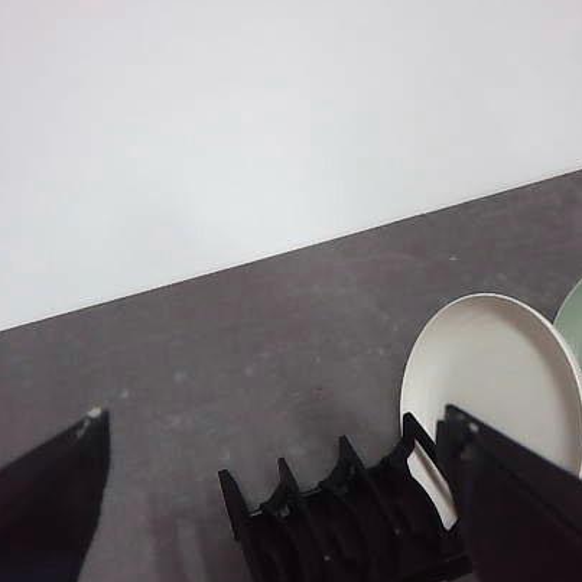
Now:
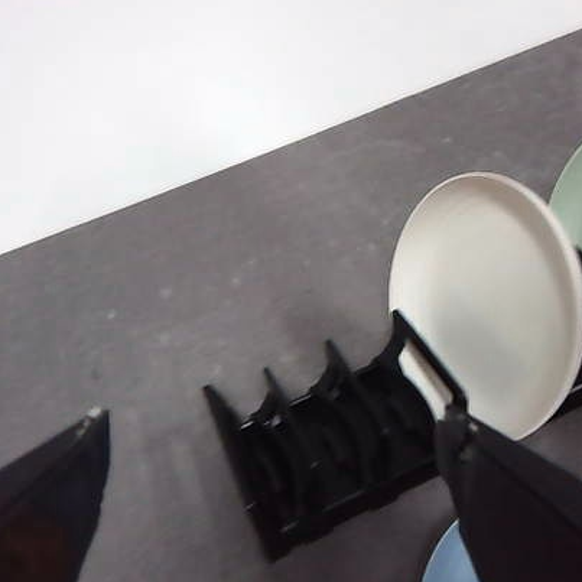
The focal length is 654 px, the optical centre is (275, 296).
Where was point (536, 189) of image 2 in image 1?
[542, 313]
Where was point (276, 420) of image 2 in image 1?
[284, 512]
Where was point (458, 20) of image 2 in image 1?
[468, 153]
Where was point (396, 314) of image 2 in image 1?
[407, 416]
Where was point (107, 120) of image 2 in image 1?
[141, 210]
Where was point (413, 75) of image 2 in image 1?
[424, 197]
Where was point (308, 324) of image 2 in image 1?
[318, 419]
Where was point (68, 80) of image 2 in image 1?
[111, 171]
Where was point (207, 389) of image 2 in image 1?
[220, 472]
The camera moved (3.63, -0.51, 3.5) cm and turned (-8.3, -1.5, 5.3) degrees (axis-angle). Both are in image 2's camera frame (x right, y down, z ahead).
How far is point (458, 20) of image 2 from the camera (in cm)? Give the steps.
In image 1: (468, 153)
Lens distortion: small
With the camera's turn undone = (468, 153) rotated by (8.3, 1.5, -5.3) degrees = (477, 29)
Disparity in x = 477 − 458 = 19 px
Pixels from centre = 477 − 275 = 202 px
Depth = (focal length × move right − pixels from centre × move ahead) / disparity = (654 × 3.63 − 202 × 3.5) / 19 = (2374.02 − 707) / 19 = 1667.02 / 19 = 87.7 cm
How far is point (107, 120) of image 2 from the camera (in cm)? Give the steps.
In image 1: (141, 210)
Lens distortion: small
With the camera's turn undone = (141, 210) rotated by (8.3, 1.5, -5.3) degrees = (143, 124)
Disparity in x = 143 − 107 = 36 px
Pixels from centre = 143 − 275 = -132 px
Depth = (focal length × move right − pixels from centre × move ahead) / disparity = (654 × 3.63 − (-132) × 3.5) / 36 = (2374.02 − (-462)) / 36 = 2836.02 / 36 = 78.8 cm
